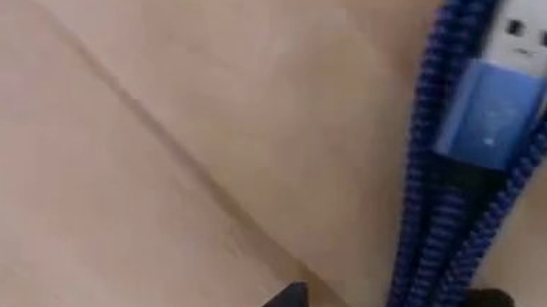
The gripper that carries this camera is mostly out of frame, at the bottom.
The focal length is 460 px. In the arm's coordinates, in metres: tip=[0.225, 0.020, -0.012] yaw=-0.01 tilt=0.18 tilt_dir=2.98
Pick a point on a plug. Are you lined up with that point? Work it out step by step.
Plug: at (502, 89)
Spot straight below the gripper: (386, 298)
Gap right in the picture ~ 0.019 m
Gap up in the picture ~ 0.049 m
Picture right, in the arm's axes = (cos(yaw), sin(yaw)) = (cos(-0.01), sin(-0.01)) = (1.000, -0.010)
Picture up, in the arm's axes = (-sin(yaw), cos(yaw)) = (0.010, 1.000)
Move = gap right * picture right + gap up * picture up = 0.019 * (1.000, -0.010) + 0.049 * (0.010, 1.000) = (0.019, 0.049) m
New position = tip + move = (0.225, 0.020) + (0.019, 0.049) = (0.244, 0.069) m
Length of the move = sqrt(0.019**2 + 0.049**2) = 0.053 m
Lined up (within 0.02 m)? 0.053 >= 0.02, so no
